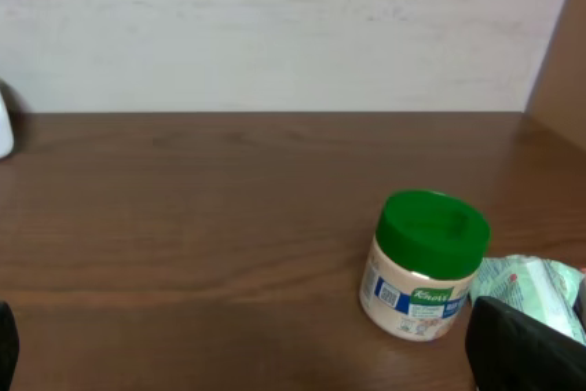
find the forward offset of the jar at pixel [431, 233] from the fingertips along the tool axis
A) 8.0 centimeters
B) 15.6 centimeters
B

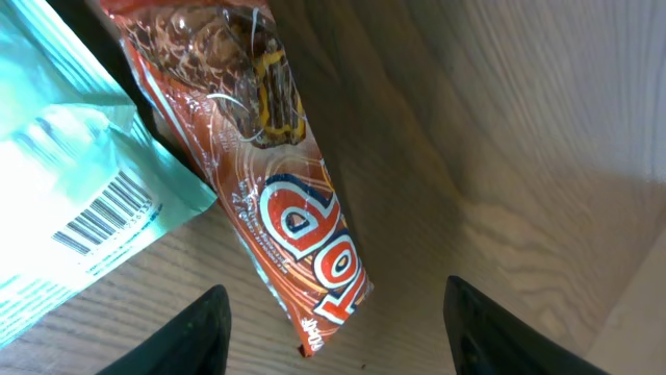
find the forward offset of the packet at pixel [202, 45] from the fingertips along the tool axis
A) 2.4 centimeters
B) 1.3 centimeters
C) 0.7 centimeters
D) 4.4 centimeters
A

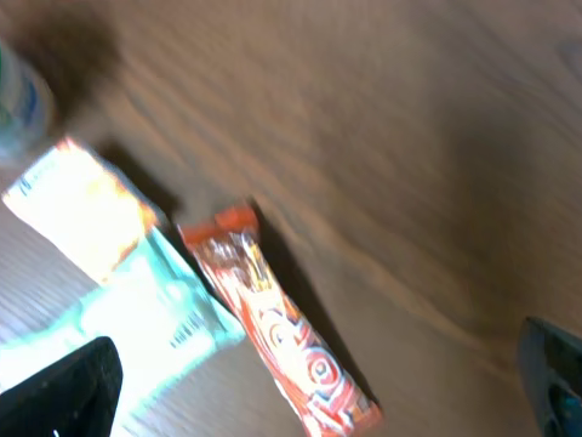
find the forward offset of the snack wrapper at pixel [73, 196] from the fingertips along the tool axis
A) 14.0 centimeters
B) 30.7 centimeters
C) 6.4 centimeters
A

